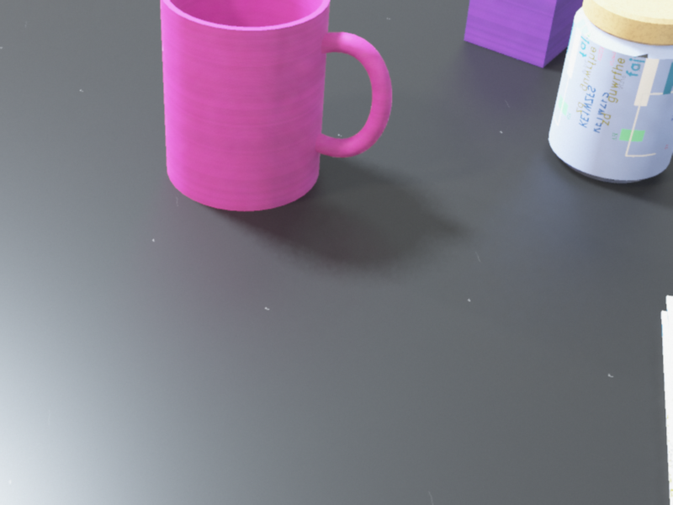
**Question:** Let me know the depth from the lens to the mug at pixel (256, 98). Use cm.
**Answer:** It's roughly 52.0 centimeters from the lens.

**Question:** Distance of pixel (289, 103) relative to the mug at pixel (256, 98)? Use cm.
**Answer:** Estimated: 1.9 centimeters.

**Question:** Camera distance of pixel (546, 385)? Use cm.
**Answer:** Approximately 47.3 centimeters.

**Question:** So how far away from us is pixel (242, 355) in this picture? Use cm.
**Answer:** About 47.6 centimeters from the camera.

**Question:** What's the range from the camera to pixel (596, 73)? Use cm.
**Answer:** Somewhere near 56.6 centimeters.

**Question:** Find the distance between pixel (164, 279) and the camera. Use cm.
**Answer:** 51.3 centimeters, roughly.

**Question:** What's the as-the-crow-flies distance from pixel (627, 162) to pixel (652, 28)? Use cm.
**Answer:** Close to 7.9 centimeters.

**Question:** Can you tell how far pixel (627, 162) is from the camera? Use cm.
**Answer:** Maybe 58.8 centimeters.

